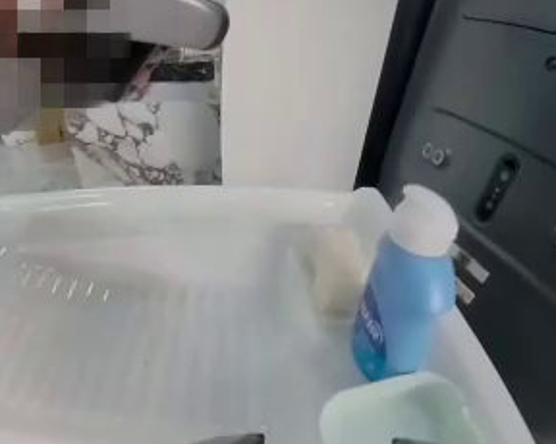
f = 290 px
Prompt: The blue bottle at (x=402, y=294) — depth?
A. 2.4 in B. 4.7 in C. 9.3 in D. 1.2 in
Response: B.

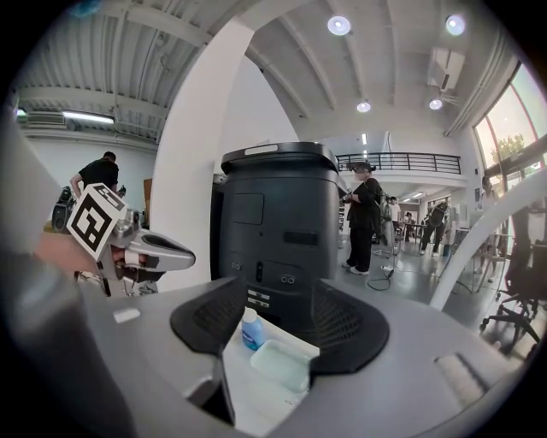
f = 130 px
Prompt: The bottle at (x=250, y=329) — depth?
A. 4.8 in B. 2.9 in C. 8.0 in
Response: C.

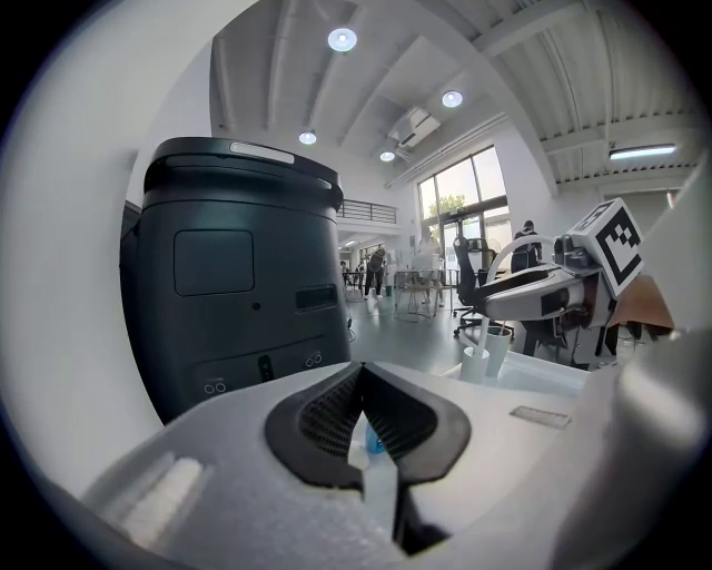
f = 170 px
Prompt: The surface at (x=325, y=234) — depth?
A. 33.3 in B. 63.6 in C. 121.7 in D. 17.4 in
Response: D.

